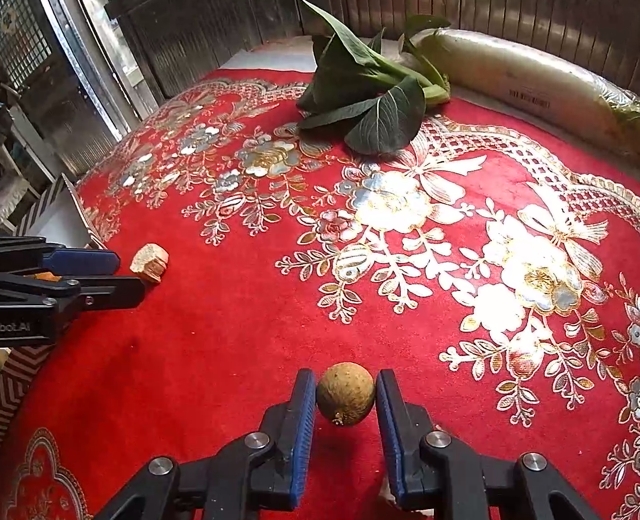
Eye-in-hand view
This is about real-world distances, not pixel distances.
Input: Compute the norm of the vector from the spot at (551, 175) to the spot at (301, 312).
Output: 21.2 centimetres.
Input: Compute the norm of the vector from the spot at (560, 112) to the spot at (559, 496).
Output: 30.3 centimetres.
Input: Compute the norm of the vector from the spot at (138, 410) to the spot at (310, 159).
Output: 21.4 centimetres.
